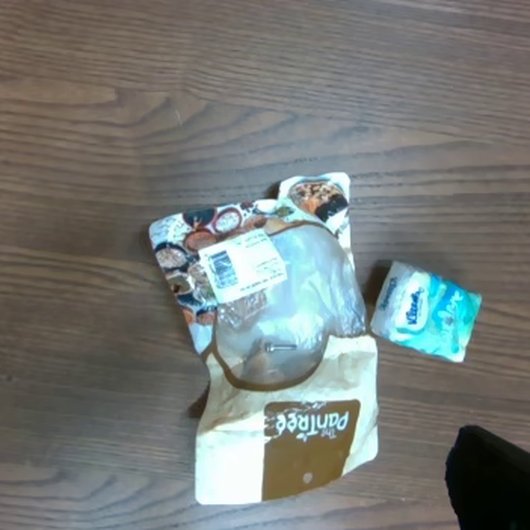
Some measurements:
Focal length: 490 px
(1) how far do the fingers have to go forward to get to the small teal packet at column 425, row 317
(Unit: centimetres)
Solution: 21.4
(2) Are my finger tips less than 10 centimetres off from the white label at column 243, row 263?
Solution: nope
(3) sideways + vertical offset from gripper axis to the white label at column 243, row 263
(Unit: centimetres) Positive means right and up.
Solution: [1.9, -6.2]
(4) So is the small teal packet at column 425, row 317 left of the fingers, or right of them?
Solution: right
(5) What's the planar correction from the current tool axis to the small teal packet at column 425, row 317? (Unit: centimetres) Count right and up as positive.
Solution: [14.3, -10.1]
